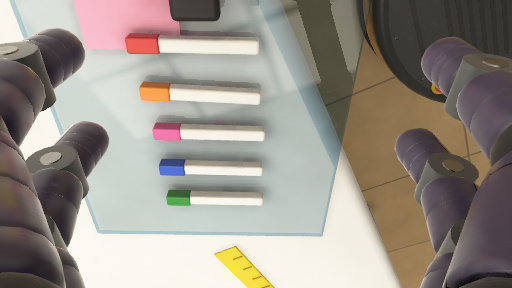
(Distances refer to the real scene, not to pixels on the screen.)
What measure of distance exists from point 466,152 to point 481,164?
0.326 feet

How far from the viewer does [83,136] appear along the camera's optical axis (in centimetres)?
15.0

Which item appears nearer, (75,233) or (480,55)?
(480,55)

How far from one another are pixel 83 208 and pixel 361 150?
106.2 cm

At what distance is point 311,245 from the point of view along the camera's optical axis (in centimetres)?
43.4

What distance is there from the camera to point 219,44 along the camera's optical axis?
26.3 cm

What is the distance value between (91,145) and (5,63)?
5.6cm

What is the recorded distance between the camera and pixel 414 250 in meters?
1.61

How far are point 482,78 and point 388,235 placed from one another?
1607 mm

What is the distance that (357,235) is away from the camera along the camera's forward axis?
422 millimetres

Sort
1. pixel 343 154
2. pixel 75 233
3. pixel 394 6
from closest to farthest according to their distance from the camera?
pixel 343 154
pixel 75 233
pixel 394 6

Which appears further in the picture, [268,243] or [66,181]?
[268,243]

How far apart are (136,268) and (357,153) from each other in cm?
99.2

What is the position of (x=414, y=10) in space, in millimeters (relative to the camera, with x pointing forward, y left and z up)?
(722, -343, 289)

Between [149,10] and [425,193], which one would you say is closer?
[425,193]

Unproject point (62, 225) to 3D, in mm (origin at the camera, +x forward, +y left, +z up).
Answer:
(113, 66, -28)

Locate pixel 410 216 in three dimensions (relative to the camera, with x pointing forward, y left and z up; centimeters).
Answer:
(147.6, -68.3, -32.0)

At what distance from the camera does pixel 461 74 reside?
0.11 meters

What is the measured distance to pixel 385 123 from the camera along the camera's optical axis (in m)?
1.20

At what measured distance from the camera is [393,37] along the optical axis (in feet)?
2.48

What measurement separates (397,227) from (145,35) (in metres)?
1.52

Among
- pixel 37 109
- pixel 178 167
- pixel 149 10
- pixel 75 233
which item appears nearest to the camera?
pixel 37 109

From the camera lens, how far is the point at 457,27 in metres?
0.74
